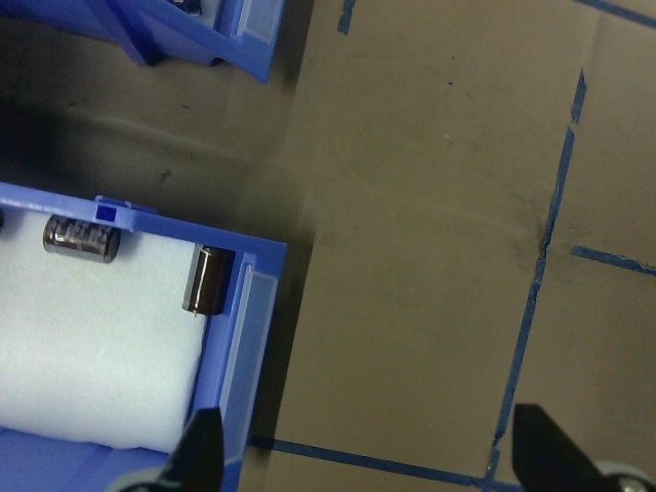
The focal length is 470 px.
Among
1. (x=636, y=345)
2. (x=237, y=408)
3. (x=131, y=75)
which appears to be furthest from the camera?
(x=636, y=345)

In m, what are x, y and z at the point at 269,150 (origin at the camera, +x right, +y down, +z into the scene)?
(-0.056, -0.084, 0.419)

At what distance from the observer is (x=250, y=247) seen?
33.9cm

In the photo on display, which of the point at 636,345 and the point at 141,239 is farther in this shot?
the point at 636,345

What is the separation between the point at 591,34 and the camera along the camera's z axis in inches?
17.92

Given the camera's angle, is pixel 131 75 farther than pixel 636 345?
No

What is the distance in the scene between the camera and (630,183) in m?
0.46

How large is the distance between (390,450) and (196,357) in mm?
198

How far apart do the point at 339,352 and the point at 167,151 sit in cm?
23.3

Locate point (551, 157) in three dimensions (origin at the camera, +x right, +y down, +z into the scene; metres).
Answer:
(0.210, -0.084, 0.453)

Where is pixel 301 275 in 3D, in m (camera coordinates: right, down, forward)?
(-0.027, 0.027, 0.425)

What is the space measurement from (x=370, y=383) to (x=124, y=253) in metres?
0.24

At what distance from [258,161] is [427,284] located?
0.624ft

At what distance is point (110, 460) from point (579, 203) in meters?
0.47

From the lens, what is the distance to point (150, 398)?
0.39 meters

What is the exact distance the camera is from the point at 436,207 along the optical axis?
1.442ft

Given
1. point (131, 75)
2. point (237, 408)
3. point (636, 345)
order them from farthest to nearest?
point (636, 345) > point (131, 75) > point (237, 408)

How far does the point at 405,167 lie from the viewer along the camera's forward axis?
1.427 ft

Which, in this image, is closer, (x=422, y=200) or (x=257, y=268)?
(x=257, y=268)

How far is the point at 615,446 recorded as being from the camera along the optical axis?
0.47 m

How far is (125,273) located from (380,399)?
24.9cm

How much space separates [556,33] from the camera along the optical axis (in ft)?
1.48

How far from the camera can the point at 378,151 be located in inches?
16.99
